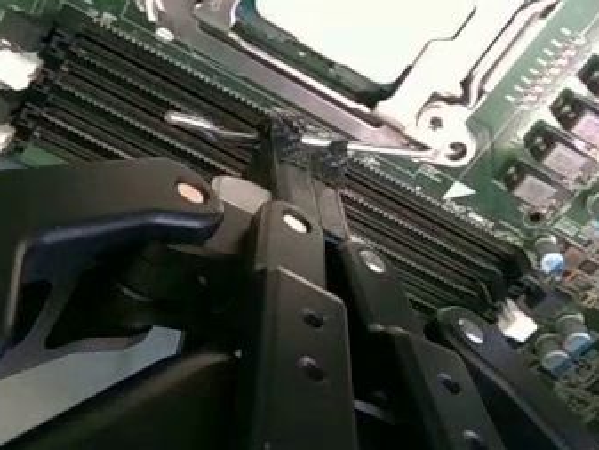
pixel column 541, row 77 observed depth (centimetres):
17.7
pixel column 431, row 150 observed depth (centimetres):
18.4
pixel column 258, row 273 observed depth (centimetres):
10.0
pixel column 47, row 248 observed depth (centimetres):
8.6
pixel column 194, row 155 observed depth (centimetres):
18.3
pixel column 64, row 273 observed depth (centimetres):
9.2
